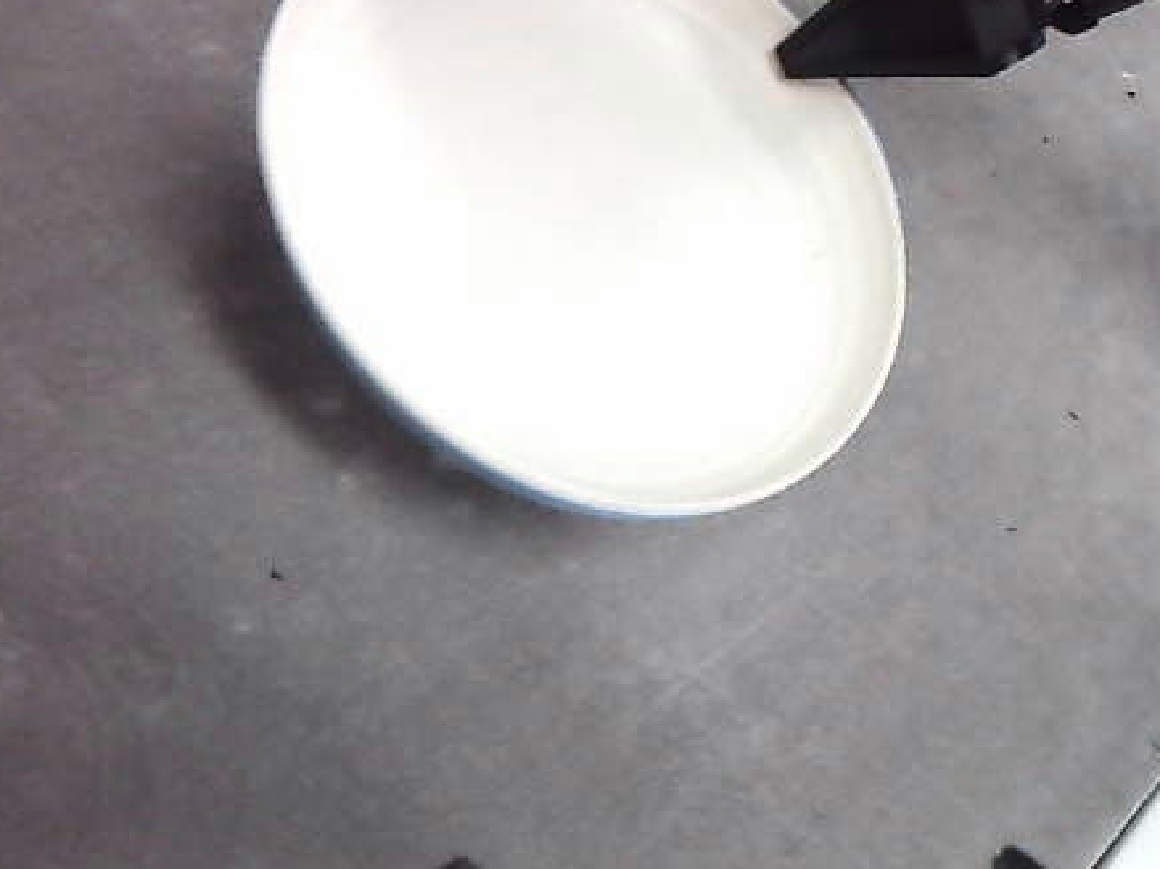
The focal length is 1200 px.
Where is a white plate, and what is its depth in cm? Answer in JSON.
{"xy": [606, 249], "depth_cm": 42.1}
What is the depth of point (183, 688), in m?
0.35
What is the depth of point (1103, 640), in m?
0.49
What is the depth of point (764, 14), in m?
0.44
